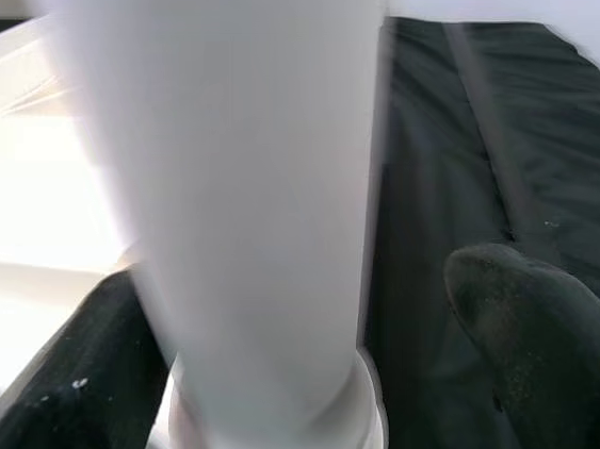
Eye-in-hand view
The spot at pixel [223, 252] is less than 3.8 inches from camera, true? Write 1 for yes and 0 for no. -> 1
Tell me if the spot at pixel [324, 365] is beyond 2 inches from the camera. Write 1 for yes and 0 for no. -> 1
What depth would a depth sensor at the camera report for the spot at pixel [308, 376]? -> 3.0 inches
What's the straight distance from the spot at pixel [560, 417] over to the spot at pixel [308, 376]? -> 1.5 inches
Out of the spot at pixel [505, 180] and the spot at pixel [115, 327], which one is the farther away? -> the spot at pixel [505, 180]
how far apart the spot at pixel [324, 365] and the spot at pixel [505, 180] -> 8.0 inches
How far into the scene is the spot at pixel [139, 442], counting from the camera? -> 2.7 inches
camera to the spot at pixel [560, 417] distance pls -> 2.5 inches
